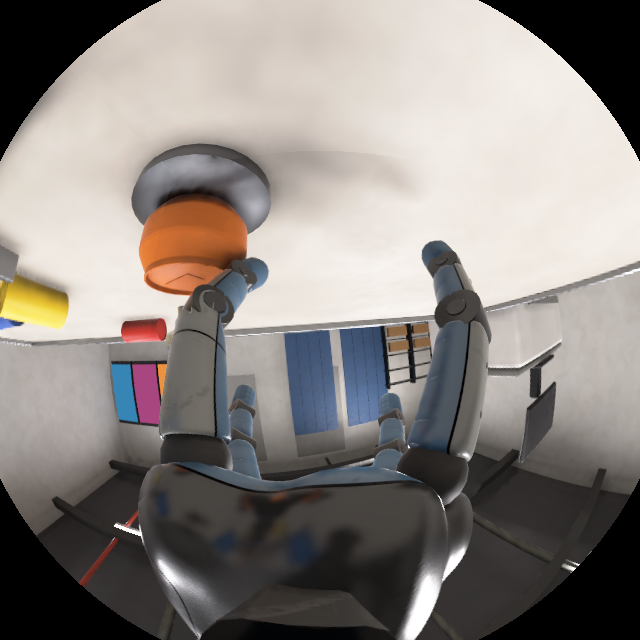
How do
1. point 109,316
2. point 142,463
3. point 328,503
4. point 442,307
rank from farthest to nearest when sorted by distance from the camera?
1. point 142,463
2. point 109,316
3. point 442,307
4. point 328,503

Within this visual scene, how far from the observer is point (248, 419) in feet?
0.441

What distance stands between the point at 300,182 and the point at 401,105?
8.1cm

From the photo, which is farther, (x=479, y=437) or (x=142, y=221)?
(x=479, y=437)

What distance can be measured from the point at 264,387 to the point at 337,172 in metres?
6.623

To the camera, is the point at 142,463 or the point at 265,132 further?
the point at 142,463

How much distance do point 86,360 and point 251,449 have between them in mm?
8227

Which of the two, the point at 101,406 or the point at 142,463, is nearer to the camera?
the point at 101,406

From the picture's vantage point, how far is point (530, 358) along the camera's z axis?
31.15 inches

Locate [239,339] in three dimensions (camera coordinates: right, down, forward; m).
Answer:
(-2.444, 0.592, 6.209)

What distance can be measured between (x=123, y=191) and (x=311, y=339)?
6.479 meters

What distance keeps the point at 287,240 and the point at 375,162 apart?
0.117m

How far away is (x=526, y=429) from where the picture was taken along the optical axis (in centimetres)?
77.7

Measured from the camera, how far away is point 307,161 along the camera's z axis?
103mm

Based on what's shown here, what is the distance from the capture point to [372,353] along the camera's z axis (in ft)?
22.537

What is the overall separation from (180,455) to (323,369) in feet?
21.645

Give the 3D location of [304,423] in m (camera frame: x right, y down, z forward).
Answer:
(-0.476, 3.178, 6.080)

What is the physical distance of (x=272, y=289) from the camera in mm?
359

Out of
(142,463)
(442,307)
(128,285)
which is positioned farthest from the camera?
(142,463)

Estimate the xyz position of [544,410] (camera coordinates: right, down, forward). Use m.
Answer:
(1.618, 0.652, 0.835)

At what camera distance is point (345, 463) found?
17.402 feet

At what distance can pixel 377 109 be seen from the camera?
0.066 m

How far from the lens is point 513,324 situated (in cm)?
81.3
